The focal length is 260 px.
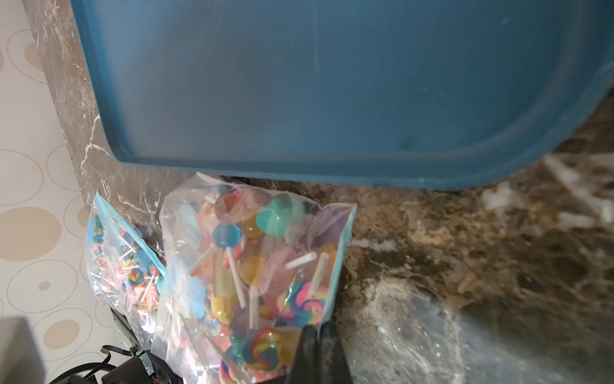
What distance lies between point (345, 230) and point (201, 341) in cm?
13.0

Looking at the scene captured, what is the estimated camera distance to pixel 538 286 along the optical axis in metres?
0.076

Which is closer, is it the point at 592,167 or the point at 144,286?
the point at 592,167

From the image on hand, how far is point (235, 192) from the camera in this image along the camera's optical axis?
139 millimetres

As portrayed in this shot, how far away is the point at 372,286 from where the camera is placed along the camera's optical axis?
0.118 meters

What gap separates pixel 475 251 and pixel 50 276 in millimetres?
809

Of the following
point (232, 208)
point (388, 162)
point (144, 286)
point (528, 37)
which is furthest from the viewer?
point (144, 286)

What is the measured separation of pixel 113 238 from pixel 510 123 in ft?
1.418

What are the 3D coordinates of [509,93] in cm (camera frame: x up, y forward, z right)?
(2.5, 6.7, 5.5)

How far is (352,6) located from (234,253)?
0.378ft

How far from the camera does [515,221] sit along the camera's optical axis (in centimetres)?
7.6

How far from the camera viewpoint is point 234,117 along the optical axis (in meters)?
0.147

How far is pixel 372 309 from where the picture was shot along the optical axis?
12.1cm

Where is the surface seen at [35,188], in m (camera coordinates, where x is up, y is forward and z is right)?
(0.006, 0.569, -0.569)

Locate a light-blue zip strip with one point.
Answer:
(347, 231)

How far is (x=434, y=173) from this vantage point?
77mm

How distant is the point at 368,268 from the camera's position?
0.384 feet

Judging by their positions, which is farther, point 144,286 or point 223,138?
point 144,286
